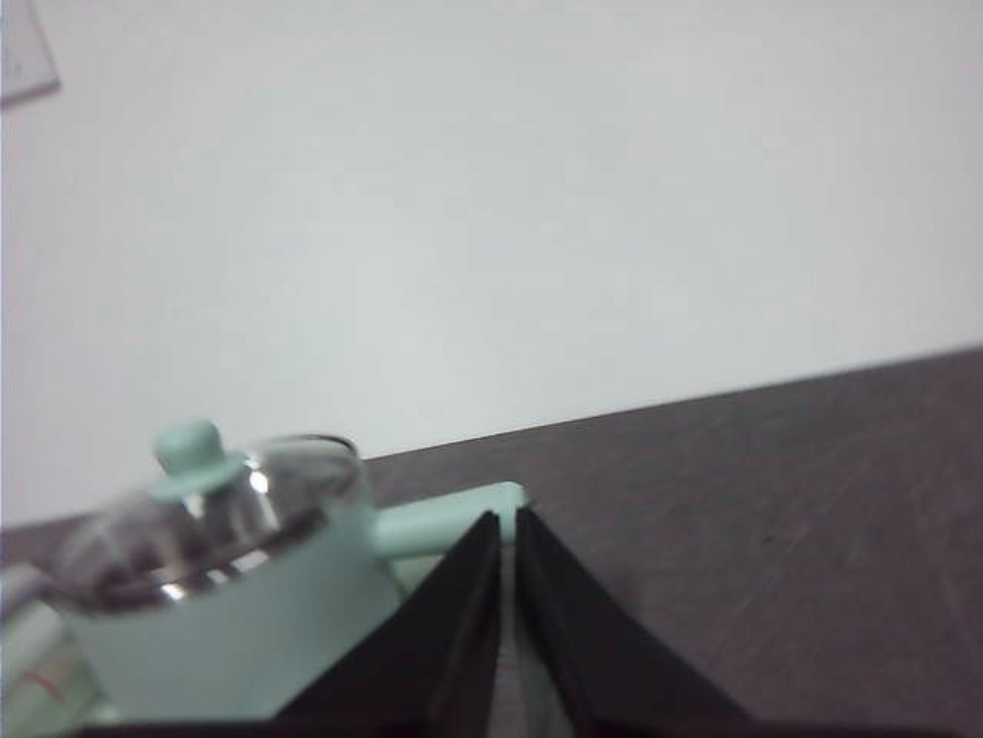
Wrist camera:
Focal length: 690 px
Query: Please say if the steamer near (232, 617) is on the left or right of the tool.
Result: Left, I think.
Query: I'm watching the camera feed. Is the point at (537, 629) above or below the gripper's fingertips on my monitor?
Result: In the photo, the point at (537, 629) is below the gripper's fingertips.
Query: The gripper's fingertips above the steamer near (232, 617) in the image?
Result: Yes.
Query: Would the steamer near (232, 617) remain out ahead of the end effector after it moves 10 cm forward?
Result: Yes.
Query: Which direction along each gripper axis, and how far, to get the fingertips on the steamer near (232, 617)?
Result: Move the gripper 11.9 cm to the left, 14.1 cm down and 14.1 cm forward.
